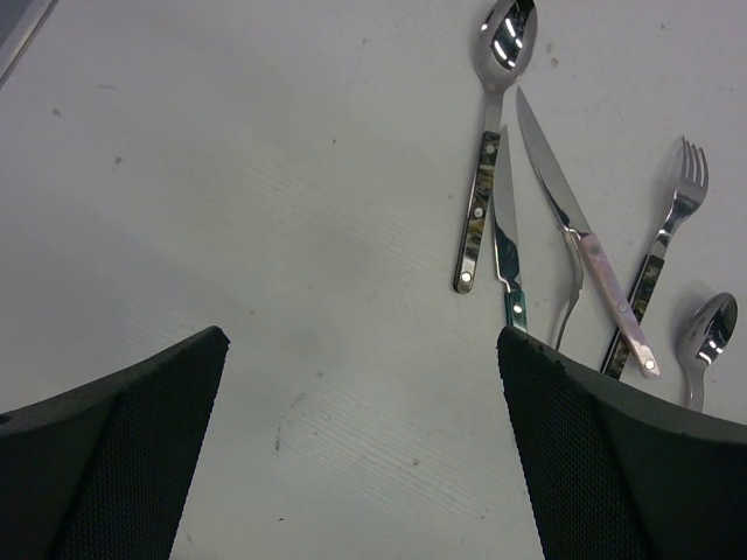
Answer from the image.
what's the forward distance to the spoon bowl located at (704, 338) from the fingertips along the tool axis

109 mm in the pointing direction.

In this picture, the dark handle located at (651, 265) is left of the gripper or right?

For the dark handle located at (651, 265), it's right.

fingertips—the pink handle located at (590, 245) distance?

Around 247 mm to the pink handle located at (590, 245).

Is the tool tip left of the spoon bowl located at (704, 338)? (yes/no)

Yes.

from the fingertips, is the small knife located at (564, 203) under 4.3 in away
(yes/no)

No.

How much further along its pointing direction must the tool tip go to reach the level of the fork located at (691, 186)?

About 194 mm.

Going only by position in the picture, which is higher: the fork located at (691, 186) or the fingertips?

The fork located at (691, 186) is higher in the picture.

